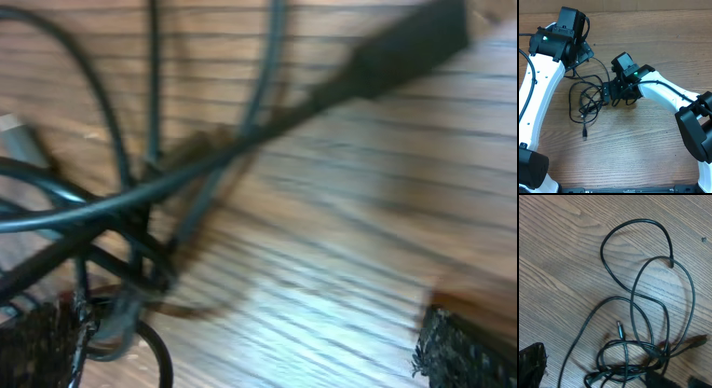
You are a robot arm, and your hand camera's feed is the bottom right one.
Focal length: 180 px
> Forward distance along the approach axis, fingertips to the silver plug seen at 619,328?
Approx. 17.9 cm.
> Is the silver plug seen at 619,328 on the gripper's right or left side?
Left, judging by the image.
